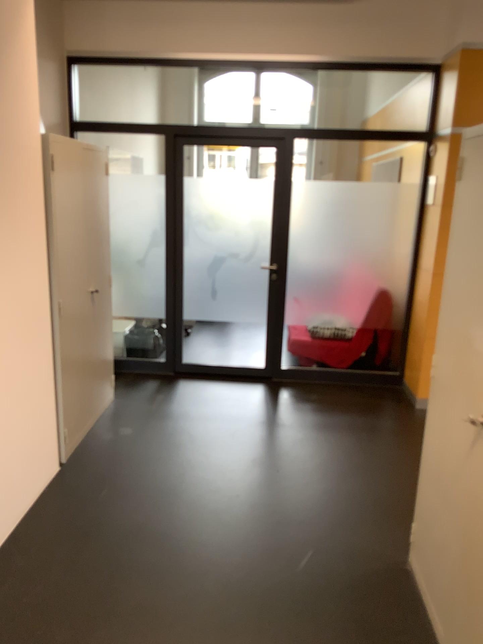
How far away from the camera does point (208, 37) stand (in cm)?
405

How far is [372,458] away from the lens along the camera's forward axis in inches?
131

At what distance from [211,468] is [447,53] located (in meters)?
3.44

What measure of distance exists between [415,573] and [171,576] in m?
1.06

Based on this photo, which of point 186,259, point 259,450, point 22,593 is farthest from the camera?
point 186,259

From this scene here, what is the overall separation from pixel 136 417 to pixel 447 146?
9.73 feet

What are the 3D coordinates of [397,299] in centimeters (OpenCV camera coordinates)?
(135, -13, 452)

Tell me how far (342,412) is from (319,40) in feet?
9.37

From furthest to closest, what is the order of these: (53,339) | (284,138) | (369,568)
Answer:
(284,138) > (53,339) > (369,568)

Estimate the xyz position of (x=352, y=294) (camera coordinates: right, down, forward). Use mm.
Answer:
(964, -178, 4543)

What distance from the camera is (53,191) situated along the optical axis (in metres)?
2.79

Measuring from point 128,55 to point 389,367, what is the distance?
3438 mm

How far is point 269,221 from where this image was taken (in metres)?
4.44

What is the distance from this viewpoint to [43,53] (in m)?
3.82

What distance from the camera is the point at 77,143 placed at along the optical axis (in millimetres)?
3152

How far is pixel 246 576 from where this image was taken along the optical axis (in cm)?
230

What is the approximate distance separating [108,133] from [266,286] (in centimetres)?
182

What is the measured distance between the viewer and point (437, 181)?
12.8 feet

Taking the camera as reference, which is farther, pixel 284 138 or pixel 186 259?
pixel 186 259

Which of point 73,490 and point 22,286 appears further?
point 73,490

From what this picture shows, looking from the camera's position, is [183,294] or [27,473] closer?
[27,473]

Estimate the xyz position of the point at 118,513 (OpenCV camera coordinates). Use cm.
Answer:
(-63, 102, 270)

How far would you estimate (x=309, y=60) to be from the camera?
13.8ft
